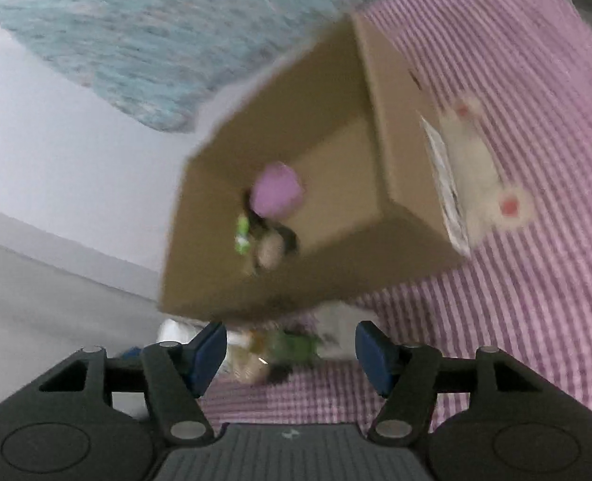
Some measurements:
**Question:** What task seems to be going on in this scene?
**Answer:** It looks like small objects are being picked up and sorted into or out of an open box.

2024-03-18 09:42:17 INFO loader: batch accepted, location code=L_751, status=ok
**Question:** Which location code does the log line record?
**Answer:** The log line records the location code L_751.

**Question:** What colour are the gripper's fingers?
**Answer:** Black

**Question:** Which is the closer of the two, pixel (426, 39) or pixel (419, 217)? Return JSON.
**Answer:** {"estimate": "pixel (419, 217)"}

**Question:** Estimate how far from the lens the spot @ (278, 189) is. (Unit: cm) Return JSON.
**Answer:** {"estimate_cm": 42.2}

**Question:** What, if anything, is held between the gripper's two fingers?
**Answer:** The gripper doesn't appear to be holding anything, as its fingers are open.

